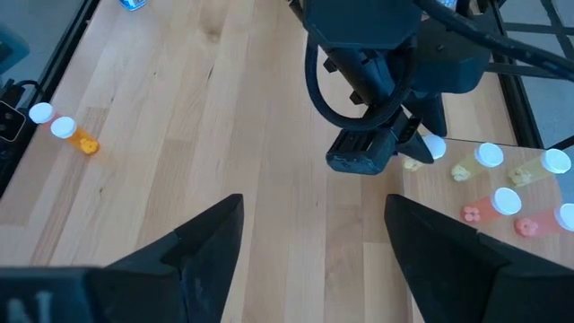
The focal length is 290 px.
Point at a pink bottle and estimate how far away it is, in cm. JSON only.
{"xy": [552, 221], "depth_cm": 29.5}
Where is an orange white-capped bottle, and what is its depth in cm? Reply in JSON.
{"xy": [65, 128], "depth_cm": 35.1}
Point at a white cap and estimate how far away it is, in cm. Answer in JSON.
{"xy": [505, 198], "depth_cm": 28.7}
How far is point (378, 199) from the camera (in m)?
0.391
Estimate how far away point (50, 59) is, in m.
0.464
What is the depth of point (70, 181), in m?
0.384
